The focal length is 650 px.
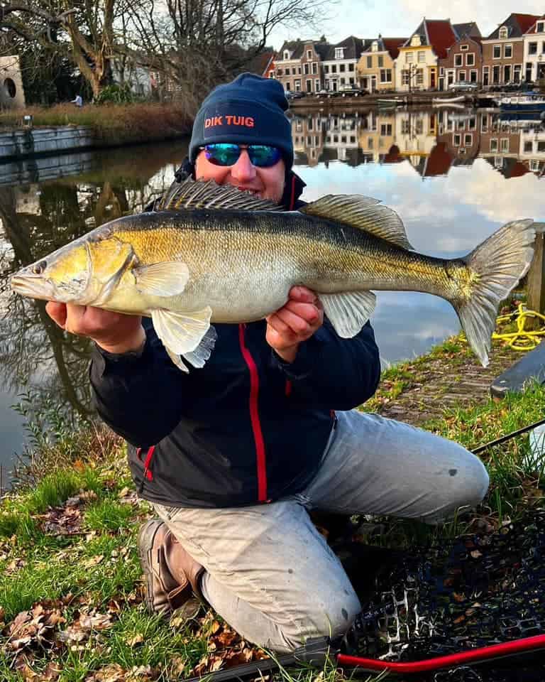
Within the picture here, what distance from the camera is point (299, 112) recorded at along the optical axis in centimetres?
6338

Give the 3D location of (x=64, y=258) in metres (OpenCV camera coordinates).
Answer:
(-0.64, -0.25, 2.00)

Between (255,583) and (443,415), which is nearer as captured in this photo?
(255,583)

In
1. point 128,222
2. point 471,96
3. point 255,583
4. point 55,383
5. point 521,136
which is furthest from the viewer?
point 471,96

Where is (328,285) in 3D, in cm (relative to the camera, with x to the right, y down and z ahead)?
(20, -20, 230)

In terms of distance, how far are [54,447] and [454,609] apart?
15.0 feet

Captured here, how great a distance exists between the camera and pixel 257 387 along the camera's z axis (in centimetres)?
257

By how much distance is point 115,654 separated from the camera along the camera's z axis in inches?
102

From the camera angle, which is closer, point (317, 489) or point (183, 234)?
point (183, 234)

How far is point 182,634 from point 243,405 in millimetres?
1002

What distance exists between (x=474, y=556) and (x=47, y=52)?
38618mm

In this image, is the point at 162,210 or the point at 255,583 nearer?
the point at 162,210

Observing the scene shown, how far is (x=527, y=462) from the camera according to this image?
329 centimetres

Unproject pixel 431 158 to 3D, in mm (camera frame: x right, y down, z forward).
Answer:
(6325, -7226, 25688)

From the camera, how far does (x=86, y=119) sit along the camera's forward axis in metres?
30.7

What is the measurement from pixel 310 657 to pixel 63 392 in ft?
20.2

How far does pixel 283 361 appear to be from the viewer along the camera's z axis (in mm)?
2469

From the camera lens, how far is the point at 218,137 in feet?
9.63

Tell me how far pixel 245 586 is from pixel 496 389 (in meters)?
2.85

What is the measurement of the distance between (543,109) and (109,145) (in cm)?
2929

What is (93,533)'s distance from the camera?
3770 mm

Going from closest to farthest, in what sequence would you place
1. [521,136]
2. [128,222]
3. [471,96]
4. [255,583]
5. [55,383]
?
[128,222] → [255,583] → [55,383] → [521,136] → [471,96]

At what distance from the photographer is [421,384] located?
237 inches
